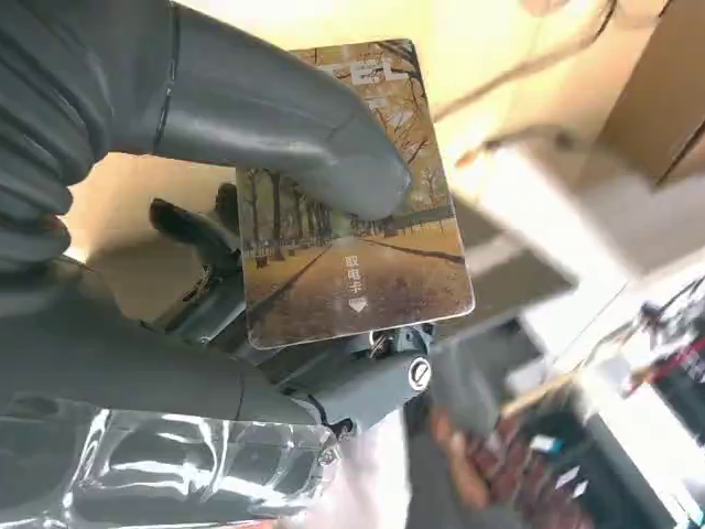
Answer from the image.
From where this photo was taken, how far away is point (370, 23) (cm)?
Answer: Somewhere near 38.0 cm.
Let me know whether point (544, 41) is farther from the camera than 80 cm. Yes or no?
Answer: No
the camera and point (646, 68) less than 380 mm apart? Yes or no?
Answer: No
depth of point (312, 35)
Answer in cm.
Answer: Roughly 36.9 cm.
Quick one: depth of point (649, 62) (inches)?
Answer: 21.8 in.
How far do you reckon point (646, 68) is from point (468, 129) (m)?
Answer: Approximately 0.251 m.
